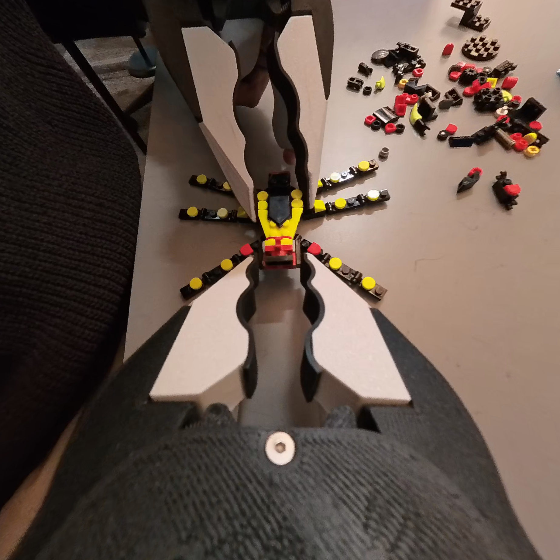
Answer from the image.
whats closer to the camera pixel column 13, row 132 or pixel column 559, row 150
pixel column 13, row 132
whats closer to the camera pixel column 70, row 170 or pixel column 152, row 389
pixel column 152, row 389
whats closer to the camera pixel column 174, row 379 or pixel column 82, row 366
pixel column 174, row 379
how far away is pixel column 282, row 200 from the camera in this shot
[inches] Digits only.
6.5
